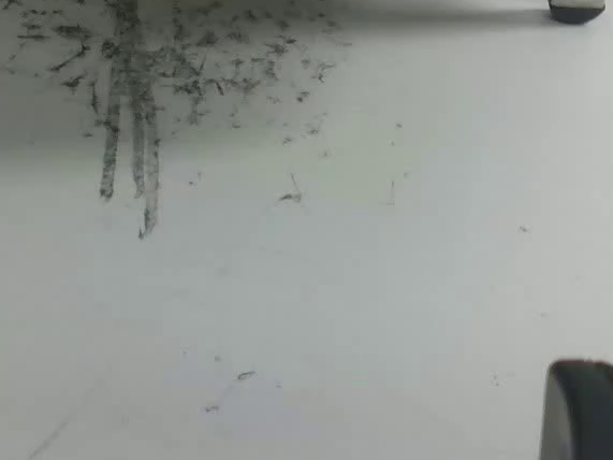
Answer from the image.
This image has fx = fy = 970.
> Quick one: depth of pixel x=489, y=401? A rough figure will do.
~0.23 metres
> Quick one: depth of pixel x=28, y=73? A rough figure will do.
~0.32 metres
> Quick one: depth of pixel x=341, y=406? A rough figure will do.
~0.23 metres
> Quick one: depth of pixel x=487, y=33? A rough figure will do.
~0.32 metres
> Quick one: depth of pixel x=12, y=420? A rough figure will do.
~0.24 metres
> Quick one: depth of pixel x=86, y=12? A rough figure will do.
~0.33 metres
